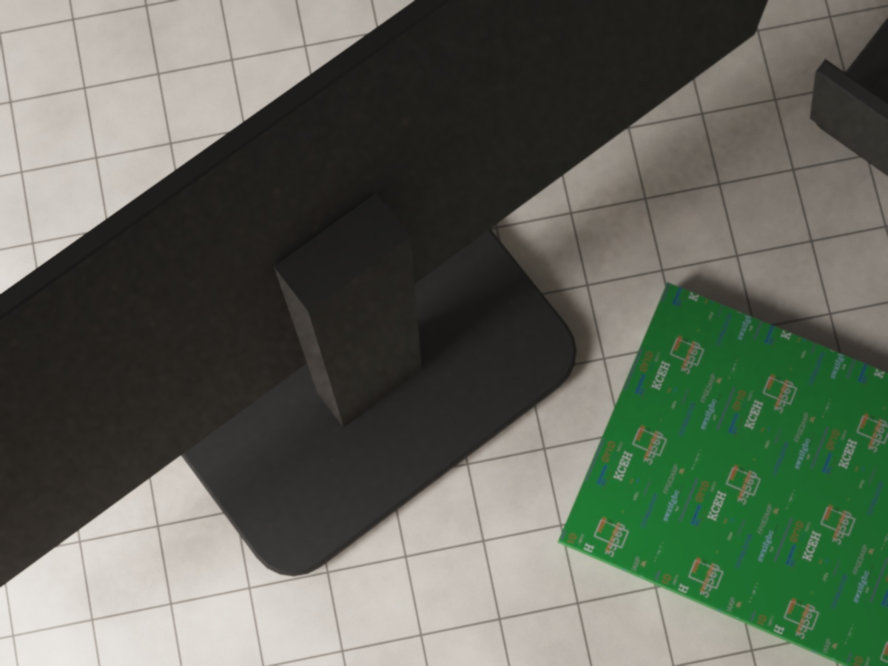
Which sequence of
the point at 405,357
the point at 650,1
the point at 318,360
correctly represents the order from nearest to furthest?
1. the point at 650,1
2. the point at 318,360
3. the point at 405,357

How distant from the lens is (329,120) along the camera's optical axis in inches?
28.61

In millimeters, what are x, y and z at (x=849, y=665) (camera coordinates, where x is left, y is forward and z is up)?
(-222, 1058, -182)

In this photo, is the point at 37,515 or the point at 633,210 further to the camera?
the point at 633,210

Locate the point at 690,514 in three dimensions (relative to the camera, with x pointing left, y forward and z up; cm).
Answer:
(-13.7, 107.6, -10.1)

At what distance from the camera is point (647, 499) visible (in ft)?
3.537

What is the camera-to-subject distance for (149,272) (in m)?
0.737

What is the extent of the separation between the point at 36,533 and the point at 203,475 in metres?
0.148

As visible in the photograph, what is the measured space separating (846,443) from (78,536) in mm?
435

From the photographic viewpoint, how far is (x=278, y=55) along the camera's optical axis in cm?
115.3

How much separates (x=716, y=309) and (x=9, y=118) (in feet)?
1.414

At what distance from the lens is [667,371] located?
3.592ft

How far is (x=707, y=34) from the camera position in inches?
39.23

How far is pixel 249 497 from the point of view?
108.1cm

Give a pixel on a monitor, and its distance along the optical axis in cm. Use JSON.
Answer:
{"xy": [331, 280], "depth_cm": 83.1}

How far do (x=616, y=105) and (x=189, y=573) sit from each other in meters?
0.353

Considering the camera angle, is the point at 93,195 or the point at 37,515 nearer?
the point at 37,515

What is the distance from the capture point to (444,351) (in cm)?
110.0
